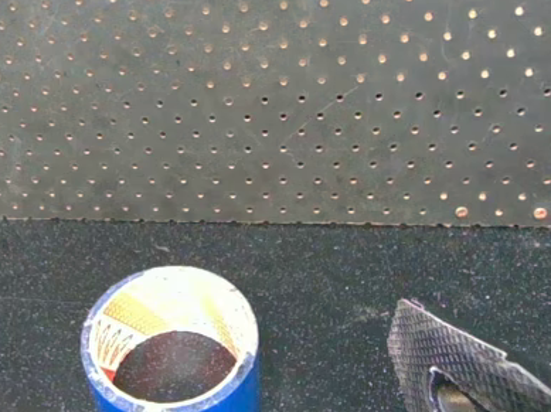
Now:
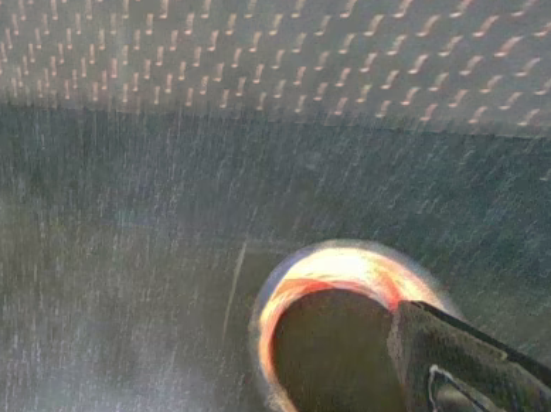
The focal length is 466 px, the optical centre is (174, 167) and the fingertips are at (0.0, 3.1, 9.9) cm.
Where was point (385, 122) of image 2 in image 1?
[223, 217]
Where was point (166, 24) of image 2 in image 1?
[52, 142]
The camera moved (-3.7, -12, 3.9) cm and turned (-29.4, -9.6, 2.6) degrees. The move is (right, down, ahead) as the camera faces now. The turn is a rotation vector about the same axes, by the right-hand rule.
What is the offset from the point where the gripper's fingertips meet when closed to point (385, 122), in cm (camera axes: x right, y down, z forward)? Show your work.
Match in image 1: (223, 217)
Lens distortion: small
Without the rotation = (223, 217) rotated by (29.4, 9.6, -2.6) degrees = (310, -41)
Parallax in y = -41 - 122 = -163 px
Pixels from centre = -41 - 167 = -208 px
Depth = (focal length × move down - pixels from centre × move ahead) / parallax = (466 × (-12) - (-208) × 3.9) / (-163) = (-5592 - (-811.2)) / (-163) = -4780.8 / (-163) = 29.3 cm
Right of the camera = (x - centre x) × depth / focal length = (385 - 174) × 29.3 / 466 = 13.3 cm
Down from the camera = (y - centre y) × depth / focal length = (122 - 167) × 29.3 / 466 = -2.8 cm
Offset = (right, down, depth) - fingertips = (13.3, -2.8, 29.3) - (0.0, 3.1, 9.9) = (13.3, -5.9, 19.4) cm
Would the fingertips close on that exact spot? no
